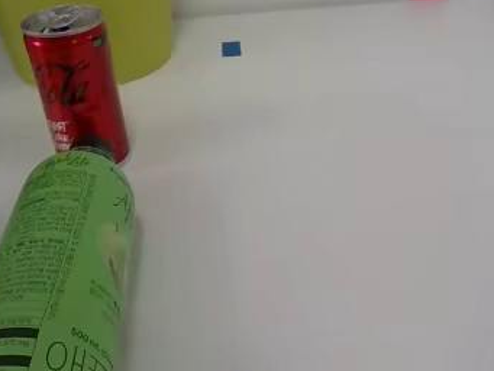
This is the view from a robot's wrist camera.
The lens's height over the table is 22.3 centimetres.
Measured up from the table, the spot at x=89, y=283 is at 5.4 centimetres.
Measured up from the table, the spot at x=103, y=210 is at 5.4 centimetres.
